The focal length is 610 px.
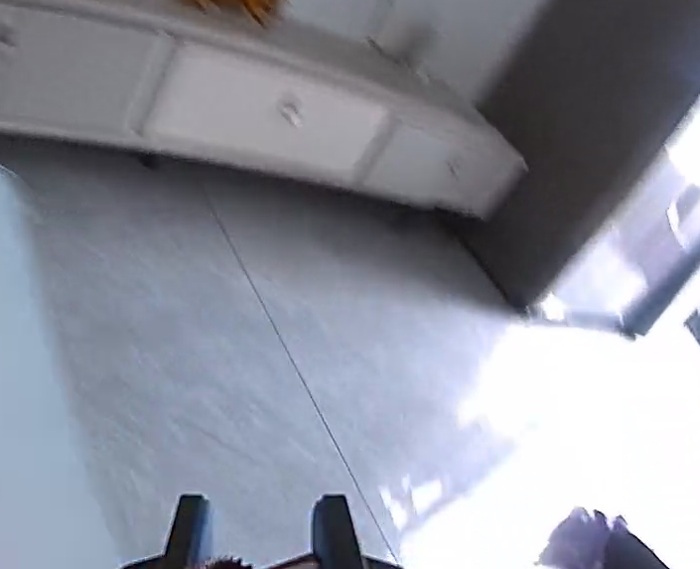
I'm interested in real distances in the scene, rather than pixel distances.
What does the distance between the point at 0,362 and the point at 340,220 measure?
1444mm

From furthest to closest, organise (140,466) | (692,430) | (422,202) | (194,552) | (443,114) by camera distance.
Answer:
1. (692,430)
2. (422,202)
3. (443,114)
4. (140,466)
5. (194,552)

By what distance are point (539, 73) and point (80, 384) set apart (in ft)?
5.520

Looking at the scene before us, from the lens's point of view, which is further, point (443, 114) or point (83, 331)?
point (443, 114)

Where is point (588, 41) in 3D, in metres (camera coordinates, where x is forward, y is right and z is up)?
(1.731, 0.772, 0.780)

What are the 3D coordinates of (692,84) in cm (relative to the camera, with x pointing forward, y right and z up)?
(148.5, 99.2, 58.7)

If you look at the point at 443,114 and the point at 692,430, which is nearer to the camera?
the point at 443,114

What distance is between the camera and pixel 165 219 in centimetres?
125.5

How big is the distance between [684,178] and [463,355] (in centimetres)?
99.6

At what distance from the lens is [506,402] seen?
147.6 cm

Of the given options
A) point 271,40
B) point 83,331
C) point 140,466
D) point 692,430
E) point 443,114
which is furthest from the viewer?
point 692,430

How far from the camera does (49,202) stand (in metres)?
1.088

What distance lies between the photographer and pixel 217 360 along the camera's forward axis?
1.030 m

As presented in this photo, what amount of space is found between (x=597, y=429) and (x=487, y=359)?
44.3cm

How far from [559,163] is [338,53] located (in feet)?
2.602

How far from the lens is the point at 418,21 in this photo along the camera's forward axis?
1.666 m

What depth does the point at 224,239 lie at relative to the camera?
1317 mm

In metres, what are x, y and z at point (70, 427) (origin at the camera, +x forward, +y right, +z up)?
(0.261, -0.132, -0.067)

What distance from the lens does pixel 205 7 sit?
1.169 meters

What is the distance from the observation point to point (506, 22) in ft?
5.977

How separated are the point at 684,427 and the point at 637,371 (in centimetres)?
30.9

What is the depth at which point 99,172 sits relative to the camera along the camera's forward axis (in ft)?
4.117

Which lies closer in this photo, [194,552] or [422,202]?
[194,552]
